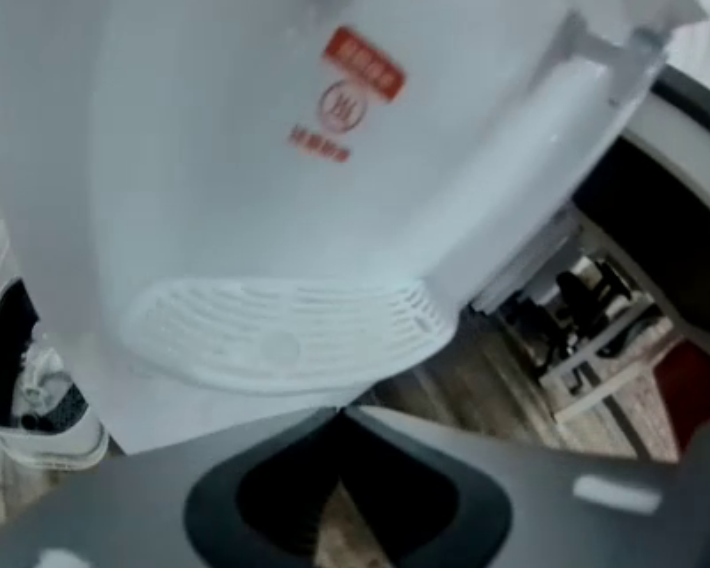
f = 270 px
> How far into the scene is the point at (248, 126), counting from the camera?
~3.2 inches
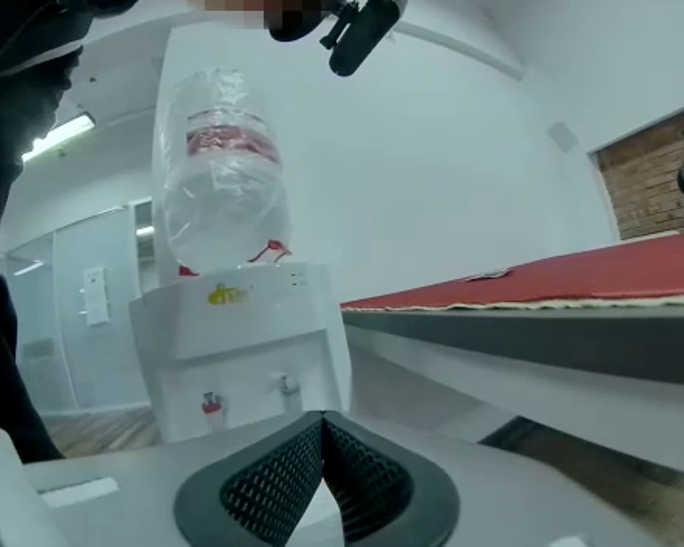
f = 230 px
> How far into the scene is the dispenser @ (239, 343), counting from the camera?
~10.4 inches
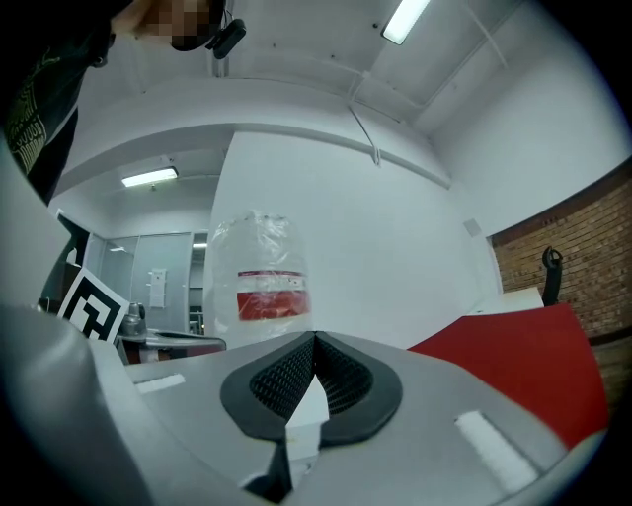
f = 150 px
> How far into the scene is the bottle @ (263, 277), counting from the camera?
~10.8 inches
